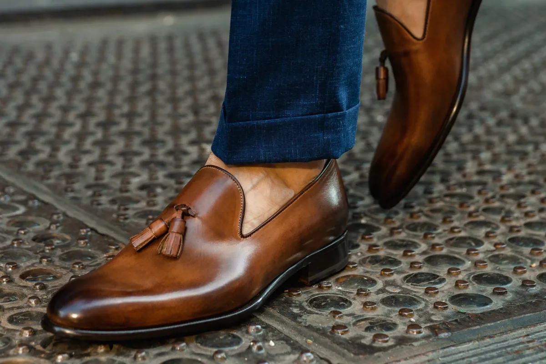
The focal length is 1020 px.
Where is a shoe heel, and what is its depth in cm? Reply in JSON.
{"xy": [326, 261], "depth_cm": 94.6}
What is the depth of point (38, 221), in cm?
109.1
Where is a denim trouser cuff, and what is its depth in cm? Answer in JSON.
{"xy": [286, 139], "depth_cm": 87.4}
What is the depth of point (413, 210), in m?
1.140
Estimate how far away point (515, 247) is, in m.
1.033
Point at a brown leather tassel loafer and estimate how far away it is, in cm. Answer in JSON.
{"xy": [205, 263], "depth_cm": 84.5}
